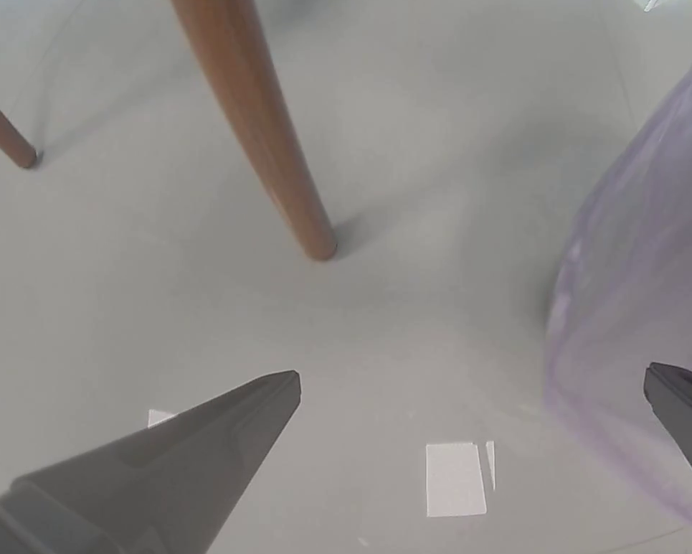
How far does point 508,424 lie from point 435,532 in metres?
0.100

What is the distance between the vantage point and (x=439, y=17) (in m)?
0.378

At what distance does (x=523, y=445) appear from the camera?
26.3 cm

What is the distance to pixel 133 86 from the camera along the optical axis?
393mm

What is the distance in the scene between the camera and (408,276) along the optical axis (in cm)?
30.3

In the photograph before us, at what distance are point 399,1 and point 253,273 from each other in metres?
0.373

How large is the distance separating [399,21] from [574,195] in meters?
0.298

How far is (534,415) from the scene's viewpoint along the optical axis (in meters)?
0.265

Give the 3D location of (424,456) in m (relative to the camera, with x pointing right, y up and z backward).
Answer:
(0.052, -0.138, -0.273)

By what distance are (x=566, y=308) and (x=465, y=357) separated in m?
0.091

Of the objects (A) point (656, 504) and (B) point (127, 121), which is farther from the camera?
(B) point (127, 121)

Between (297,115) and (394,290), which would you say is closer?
(394,290)

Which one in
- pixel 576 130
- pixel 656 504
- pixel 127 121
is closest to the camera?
pixel 656 504

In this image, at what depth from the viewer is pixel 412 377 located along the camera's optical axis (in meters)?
0.287

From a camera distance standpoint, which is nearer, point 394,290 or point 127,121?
point 394,290

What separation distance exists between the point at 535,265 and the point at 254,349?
24.0 centimetres

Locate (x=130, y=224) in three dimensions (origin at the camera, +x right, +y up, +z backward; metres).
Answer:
(-0.208, 0.040, -0.348)

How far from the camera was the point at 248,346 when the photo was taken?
31.0cm

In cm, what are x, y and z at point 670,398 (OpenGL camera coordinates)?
(7.0, -3.3, -6.4)

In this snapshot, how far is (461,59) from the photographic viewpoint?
0.358m

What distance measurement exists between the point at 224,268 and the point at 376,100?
21.7 centimetres

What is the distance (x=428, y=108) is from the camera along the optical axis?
1.129 feet

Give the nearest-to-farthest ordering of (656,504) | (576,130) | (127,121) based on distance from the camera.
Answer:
(656,504) < (576,130) < (127,121)
